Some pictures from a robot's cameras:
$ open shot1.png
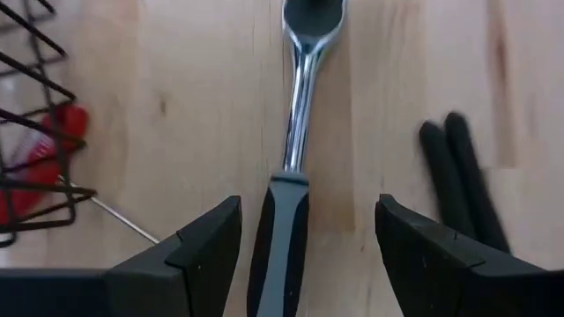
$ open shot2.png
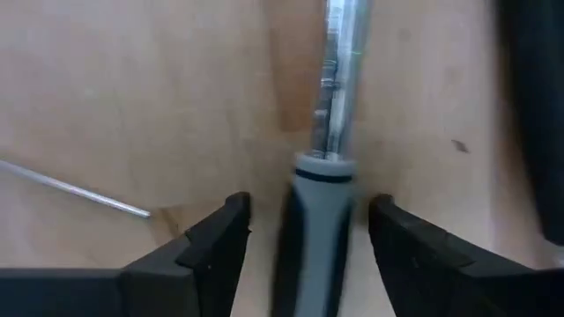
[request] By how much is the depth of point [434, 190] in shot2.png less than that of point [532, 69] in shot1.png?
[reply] 0.068 m.
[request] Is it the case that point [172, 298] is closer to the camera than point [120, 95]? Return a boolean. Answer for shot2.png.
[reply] True
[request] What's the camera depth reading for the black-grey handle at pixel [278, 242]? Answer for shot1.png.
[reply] 0.135 m.
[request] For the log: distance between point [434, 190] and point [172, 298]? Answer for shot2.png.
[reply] 0.079 m.
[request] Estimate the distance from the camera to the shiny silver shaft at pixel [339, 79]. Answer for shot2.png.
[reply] 0.078 m.
